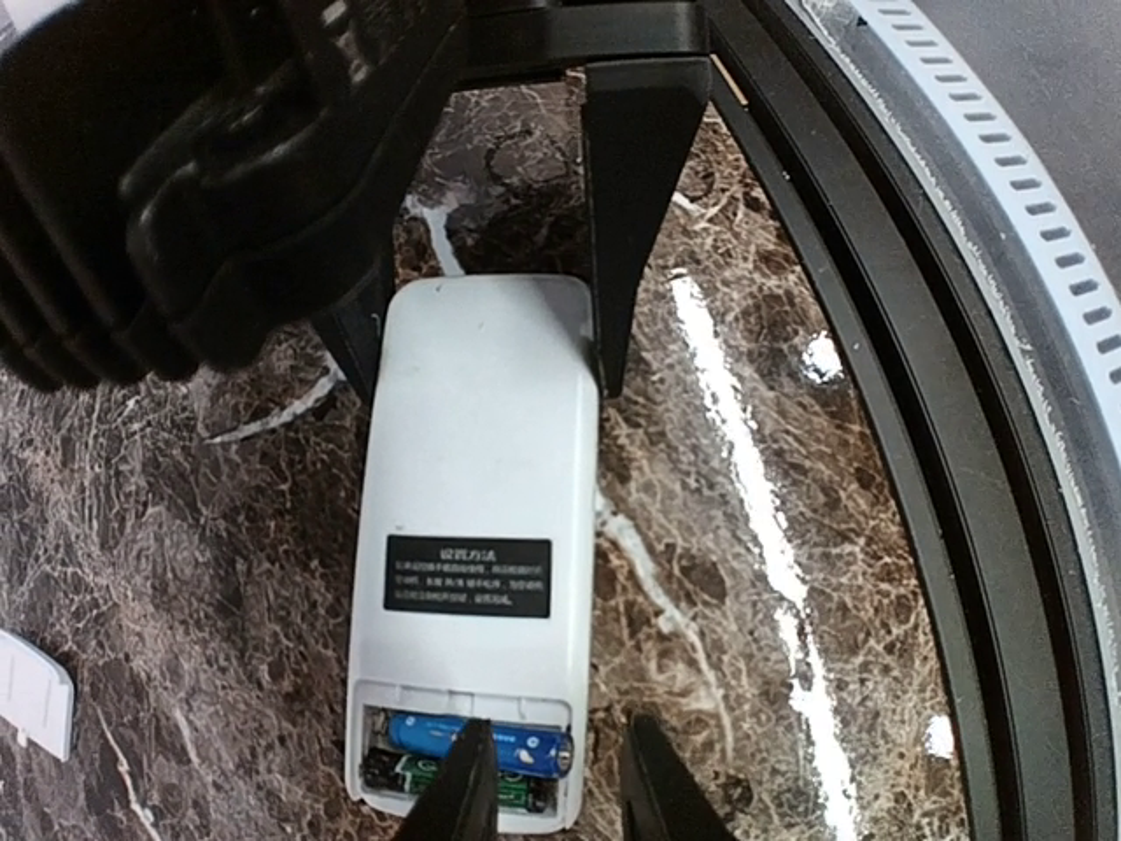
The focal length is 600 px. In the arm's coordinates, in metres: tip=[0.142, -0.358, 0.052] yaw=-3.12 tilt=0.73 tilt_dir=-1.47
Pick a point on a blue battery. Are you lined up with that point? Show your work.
Blue battery: at (535, 752)
Going straight down, the gripper lands at: (568, 719)
Error right in the image ≈ -0.006 m
Error up in the image ≈ -0.006 m
Image right, in the arm's axes = (cos(yaw), sin(yaw)) = (cos(-3.12), sin(-3.12)) = (-1.000, -0.022)
Image up, in the arm's axes = (-sin(yaw), cos(yaw)) = (0.022, -1.000)
Move = error right × image right + error up × image up = -0.006 × (-1.000, -0.022) + (-0.006) × (0.022, -1.000) = (0.006, 0.006) m
New position = tip + move = (0.142, -0.358) + (0.006, 0.006) = (0.148, -0.352) m
Length of the move = √(0.006² + 0.006²) = 0.008 m
Lined up (within 0.02 m)? 0.008 < 0.02, so yes
